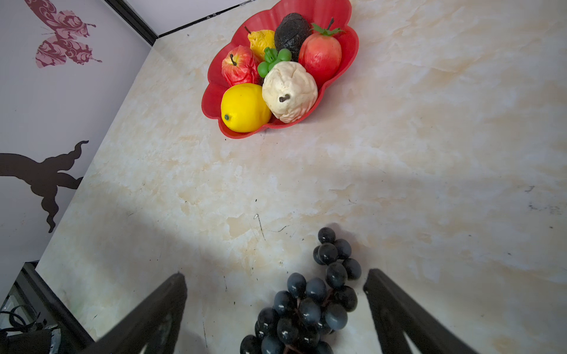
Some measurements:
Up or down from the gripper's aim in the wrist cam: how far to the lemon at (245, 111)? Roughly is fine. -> up: 37 millimeters
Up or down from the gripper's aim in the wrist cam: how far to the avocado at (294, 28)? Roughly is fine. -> up: 131 millimeters
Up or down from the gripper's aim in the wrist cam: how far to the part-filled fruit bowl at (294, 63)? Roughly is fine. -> up: 88 millimeters
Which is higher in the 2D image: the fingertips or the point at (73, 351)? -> the fingertips
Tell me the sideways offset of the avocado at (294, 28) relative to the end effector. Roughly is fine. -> right: 24 millimeters
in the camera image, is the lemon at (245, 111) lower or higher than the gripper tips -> higher
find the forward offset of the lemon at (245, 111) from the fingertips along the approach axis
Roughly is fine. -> around 196 millimeters
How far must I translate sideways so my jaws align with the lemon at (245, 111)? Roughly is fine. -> left: 42 millimeters
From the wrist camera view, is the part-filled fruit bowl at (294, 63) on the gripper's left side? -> no
